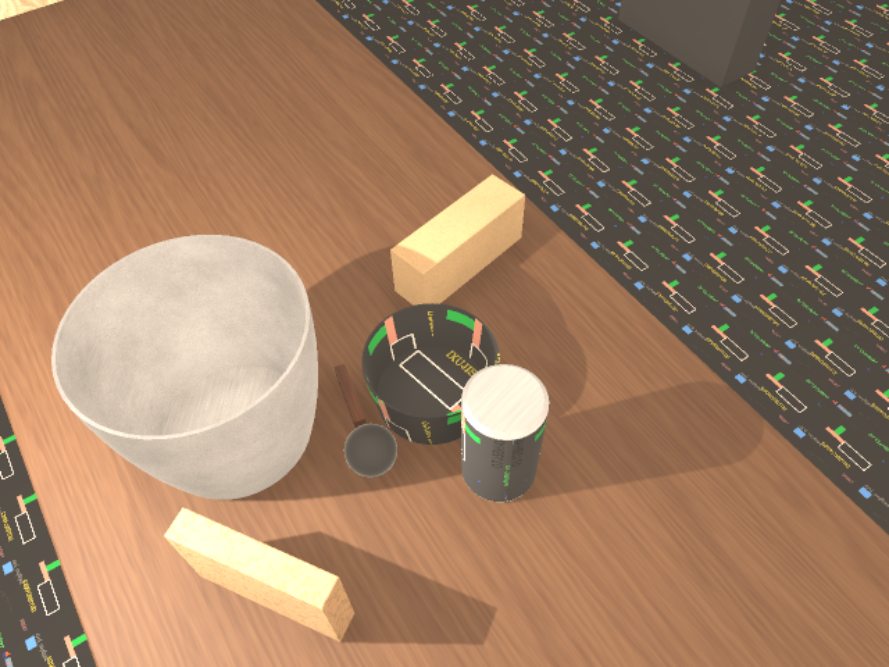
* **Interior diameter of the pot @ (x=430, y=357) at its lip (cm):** 12 centimeters
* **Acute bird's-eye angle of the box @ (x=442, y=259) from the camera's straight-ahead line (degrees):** 46°
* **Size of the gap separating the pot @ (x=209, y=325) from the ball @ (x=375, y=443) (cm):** 3 centimeters
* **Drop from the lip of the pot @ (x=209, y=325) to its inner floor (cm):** 16 centimeters
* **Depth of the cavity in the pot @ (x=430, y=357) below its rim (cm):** 6 centimeters
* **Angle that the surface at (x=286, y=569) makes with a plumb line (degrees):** 90°
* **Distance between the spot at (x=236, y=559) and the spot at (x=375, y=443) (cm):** 15 centimeters
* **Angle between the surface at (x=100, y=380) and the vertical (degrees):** 7°
